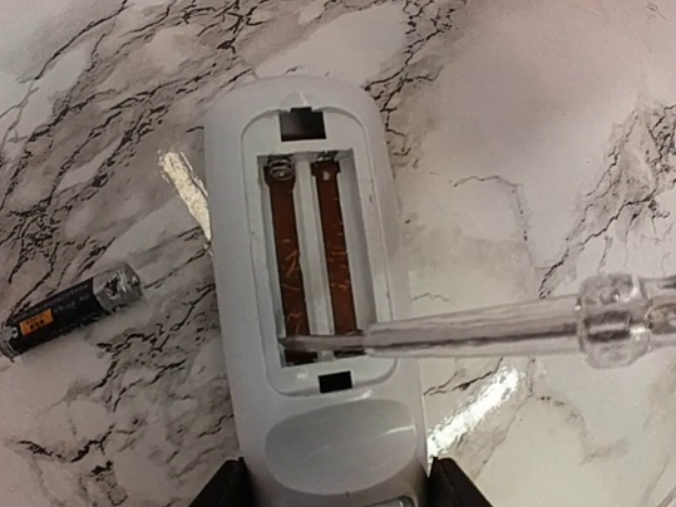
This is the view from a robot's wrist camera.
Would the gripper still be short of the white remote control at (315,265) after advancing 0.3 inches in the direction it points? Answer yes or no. Yes.
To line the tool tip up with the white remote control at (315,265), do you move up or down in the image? Up.
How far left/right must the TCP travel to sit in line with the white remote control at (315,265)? Left 0.2 inches.
